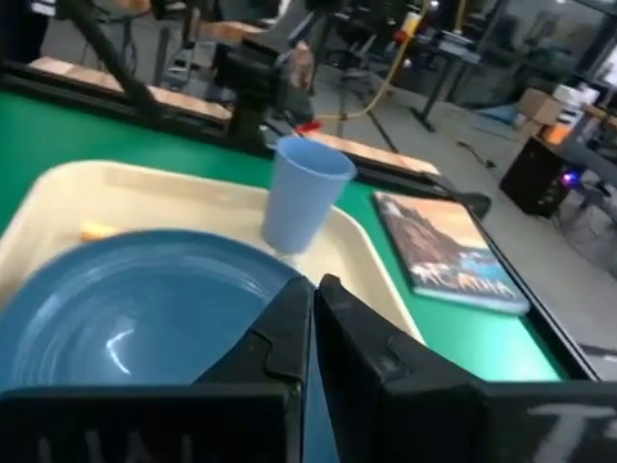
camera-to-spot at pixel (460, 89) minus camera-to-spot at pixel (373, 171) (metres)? ~4.46 m
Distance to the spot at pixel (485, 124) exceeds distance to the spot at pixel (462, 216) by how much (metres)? ~4.78 m
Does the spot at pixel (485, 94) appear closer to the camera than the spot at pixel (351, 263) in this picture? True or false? false
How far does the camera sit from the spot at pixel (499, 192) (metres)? ~3.87 m
